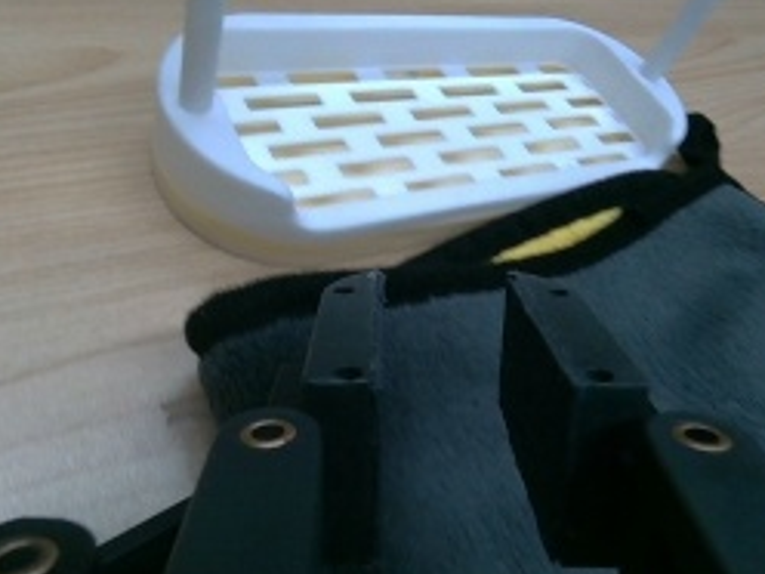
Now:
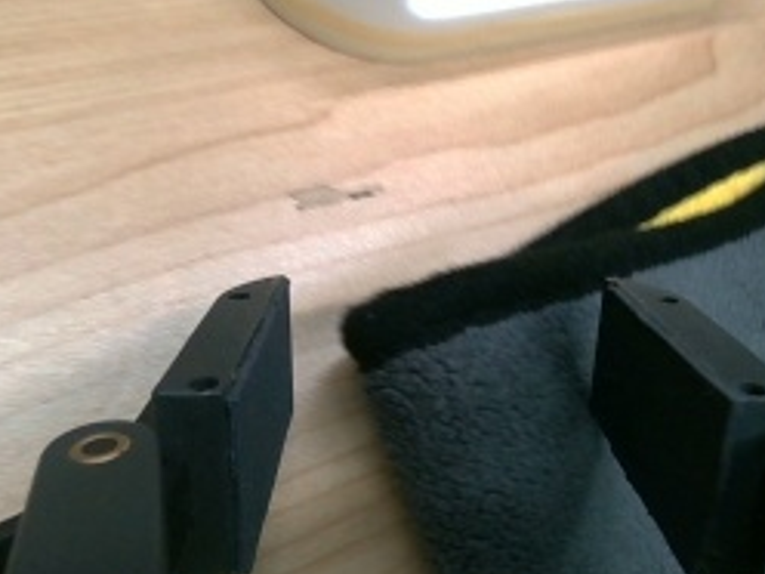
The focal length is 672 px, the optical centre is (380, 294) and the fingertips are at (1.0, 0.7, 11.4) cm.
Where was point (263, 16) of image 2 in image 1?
[168, 224]
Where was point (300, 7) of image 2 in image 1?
[200, 220]
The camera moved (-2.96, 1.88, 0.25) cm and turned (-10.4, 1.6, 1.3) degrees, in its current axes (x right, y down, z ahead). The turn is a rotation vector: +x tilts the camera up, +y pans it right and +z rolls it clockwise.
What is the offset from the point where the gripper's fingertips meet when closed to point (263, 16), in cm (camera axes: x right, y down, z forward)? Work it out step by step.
Match in image 1: (168, 224)
Lens distortion: small
Without the rotation = (168, 224) rotated by (10.4, -1.6, -1.3) degrees = (136, 101)
Parallax in x = 136 - 263 = -127 px
Pixels from centre = 136 - 380 = -244 px
Depth = (focal length × move right - pixels from centre × move ahead) / parallax = (672 × (-2.96) - (-244) × 0.25) / (-127) = (-1989.12 - (-61)) / (-127) = -1928.12 / (-127) = 15.2 cm
Right of the camera = (x - centre x) × depth / focal length = (263 - 380) × 15.2 / 672 = -2.6 cm
Down from the camera = (y - centre y) × depth / focal length = (16 - 294) × 15.2 / 672 = -6.3 cm
From the fingertips = (right, down, depth) - fingertips = (-2.6, -6.3, 15.2) - (1.0, 0.7, 11.4) = (-3.6, -7.0, 3.8) cm
Between the fingers? no
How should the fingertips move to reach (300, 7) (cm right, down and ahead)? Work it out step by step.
Match in image 1: (200, 220)
Lens distortion: small
Without the rotation = (200, 220) rotated by (10.4, -1.6, -1.3) degrees = (169, 96)
Parallax in x = 169 - 300 = -131 px
Pixels from centre = 169 - 380 = -211 px
Depth = (focal length × move right - pixels from centre × move ahead) / parallax = (672 × (-2.96) - (-211) × 0.25) / (-131) = (-1989.12 - (-52.75)) / (-131) = -1936.37 / (-131) = 14.8 cm
Right of the camera = (x - centre x) × depth / focal length = (300 - 380) × 14.8 / 672 = -1.8 cm
Down from the camera = (y - centre y) × depth / focal length = (7 - 294) × 14.8 / 672 = -6.3 cm
From the fingertips = (right, down, depth) - fingertips = (-1.8, -6.3, 14.8) - (1.0, 0.7, 11.4) = (-2.8, -7.0, 3.4) cm
Between the fingers? no
